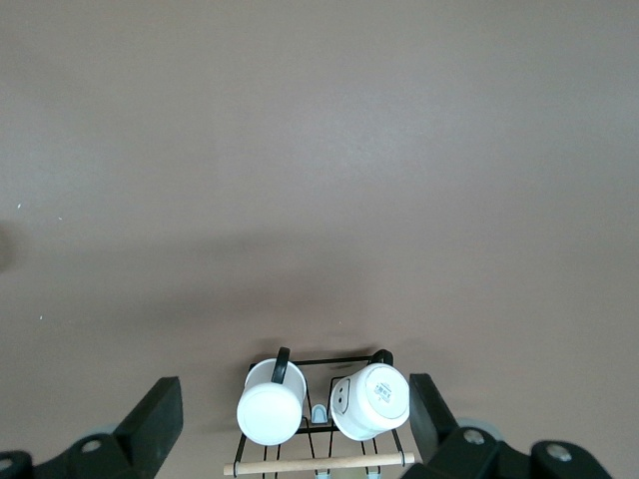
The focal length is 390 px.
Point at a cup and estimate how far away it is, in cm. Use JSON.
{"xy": [270, 406], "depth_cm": 51.9}
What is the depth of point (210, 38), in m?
0.568
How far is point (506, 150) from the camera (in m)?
0.607
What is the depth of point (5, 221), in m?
0.605
